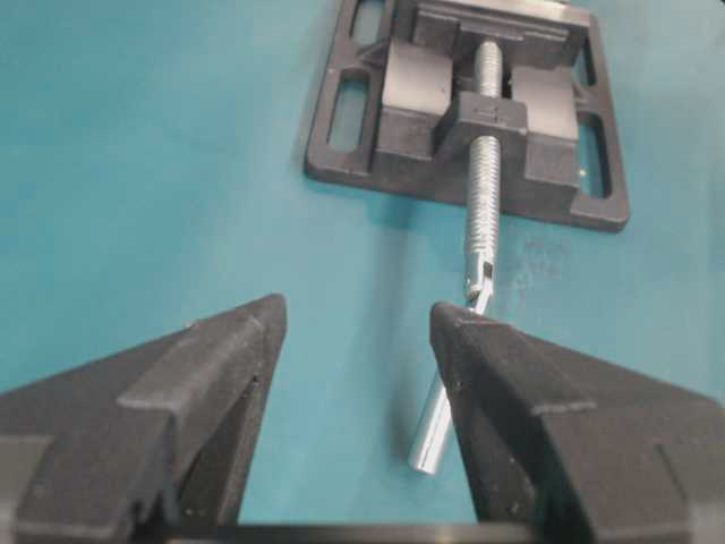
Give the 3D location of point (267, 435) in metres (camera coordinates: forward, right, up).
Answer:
(0.266, -0.030, -0.062)

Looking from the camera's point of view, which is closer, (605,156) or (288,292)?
(288,292)

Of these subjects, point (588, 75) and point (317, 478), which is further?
point (588, 75)

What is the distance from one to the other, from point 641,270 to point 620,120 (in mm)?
106

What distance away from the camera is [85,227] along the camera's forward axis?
0.310 m

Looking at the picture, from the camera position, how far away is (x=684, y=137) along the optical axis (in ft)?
1.327

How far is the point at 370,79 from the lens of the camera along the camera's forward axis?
0.388 metres

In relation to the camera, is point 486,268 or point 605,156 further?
point 605,156

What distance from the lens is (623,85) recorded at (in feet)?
1.393

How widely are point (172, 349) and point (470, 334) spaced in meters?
0.048

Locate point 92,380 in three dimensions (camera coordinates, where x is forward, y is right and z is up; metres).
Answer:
(0.091, -0.033, -0.014)

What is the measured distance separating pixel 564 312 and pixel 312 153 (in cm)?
13.8

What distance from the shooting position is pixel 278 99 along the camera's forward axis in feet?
1.230

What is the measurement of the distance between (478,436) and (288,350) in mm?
172

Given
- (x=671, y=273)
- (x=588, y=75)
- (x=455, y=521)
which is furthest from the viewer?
(x=588, y=75)

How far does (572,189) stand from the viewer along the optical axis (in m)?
0.336

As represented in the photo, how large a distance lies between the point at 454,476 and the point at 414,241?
110 millimetres

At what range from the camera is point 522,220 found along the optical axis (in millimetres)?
350

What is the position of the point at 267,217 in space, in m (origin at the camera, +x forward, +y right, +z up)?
(0.327, -0.037, 0.023)

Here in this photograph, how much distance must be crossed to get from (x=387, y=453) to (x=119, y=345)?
11.1cm

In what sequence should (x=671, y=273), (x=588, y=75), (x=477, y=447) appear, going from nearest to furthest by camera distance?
(x=477, y=447)
(x=671, y=273)
(x=588, y=75)

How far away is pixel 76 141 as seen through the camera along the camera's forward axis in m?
0.338

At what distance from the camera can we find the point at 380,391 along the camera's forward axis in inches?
11.16
